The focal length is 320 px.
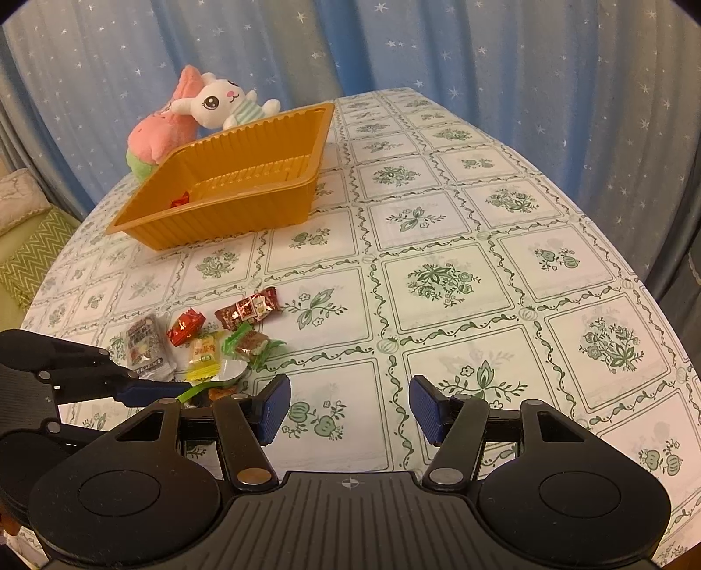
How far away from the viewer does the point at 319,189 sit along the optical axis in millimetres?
362

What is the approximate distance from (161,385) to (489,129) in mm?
899

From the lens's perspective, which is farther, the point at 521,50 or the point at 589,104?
the point at 589,104

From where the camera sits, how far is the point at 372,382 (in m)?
0.195

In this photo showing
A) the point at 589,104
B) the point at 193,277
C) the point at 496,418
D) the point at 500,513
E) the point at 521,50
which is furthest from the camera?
the point at 589,104

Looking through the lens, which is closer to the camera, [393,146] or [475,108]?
[393,146]

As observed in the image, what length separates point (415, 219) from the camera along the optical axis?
291 mm

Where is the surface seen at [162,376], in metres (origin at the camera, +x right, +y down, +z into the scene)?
(-0.138, 0.054, 0.211)

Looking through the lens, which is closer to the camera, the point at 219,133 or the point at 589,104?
the point at 219,133

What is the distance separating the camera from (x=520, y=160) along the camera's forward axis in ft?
1.093

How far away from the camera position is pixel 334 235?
0.979 ft

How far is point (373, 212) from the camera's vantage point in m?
0.311

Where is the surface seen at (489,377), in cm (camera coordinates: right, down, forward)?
(8.4, 4.4, 17.9)

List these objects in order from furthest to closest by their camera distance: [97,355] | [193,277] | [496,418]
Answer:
[193,277]
[97,355]
[496,418]

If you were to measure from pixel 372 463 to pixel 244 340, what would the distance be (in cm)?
12.0

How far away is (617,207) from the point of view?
0.801m

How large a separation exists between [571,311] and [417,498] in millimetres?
203

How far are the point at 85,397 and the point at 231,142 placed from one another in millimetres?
399

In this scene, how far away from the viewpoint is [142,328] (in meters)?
0.240

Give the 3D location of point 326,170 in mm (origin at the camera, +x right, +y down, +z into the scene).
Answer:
(-29, -168, 391)

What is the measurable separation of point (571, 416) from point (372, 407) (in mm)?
119

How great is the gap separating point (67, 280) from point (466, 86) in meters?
0.964

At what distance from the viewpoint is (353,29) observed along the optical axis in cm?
58.7
